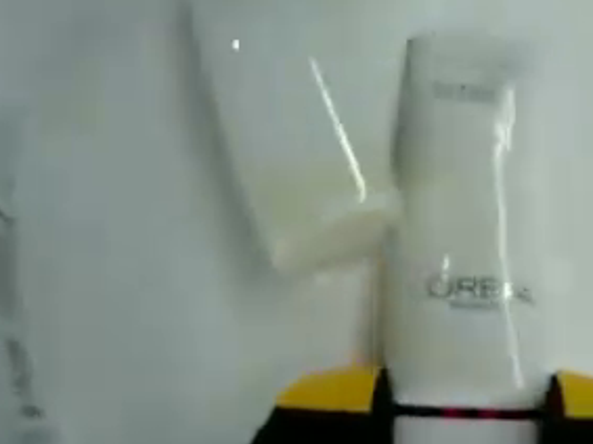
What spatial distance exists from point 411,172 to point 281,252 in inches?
2.00

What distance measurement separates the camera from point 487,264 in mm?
112

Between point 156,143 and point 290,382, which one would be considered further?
point 156,143

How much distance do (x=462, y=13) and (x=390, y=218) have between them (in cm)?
12.1

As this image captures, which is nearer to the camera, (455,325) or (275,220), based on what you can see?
(455,325)

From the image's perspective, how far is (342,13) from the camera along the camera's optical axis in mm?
182

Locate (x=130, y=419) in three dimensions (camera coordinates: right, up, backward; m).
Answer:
(-0.058, -0.061, -0.124)

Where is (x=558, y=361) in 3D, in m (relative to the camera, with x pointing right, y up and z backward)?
(0.085, -0.051, -0.125)

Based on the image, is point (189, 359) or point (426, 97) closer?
point (189, 359)

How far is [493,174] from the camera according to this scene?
0.431ft

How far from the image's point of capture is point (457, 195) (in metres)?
0.13

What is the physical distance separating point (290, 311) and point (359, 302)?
0.072 ft

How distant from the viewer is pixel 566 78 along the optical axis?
6.70 inches

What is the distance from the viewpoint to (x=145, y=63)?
17.2 centimetres

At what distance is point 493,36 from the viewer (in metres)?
0.18

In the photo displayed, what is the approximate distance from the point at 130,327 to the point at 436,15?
7.19 inches

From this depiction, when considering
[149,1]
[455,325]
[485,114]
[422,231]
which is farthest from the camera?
[149,1]

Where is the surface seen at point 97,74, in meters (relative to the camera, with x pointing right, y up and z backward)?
(-0.093, 0.058, -0.172)

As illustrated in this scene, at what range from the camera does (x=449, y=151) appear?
0.14 m

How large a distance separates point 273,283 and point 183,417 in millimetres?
53

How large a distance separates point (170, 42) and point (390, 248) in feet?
0.42

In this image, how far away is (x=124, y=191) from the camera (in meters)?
0.15

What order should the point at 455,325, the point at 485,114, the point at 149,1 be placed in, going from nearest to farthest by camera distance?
the point at 455,325 → the point at 485,114 → the point at 149,1
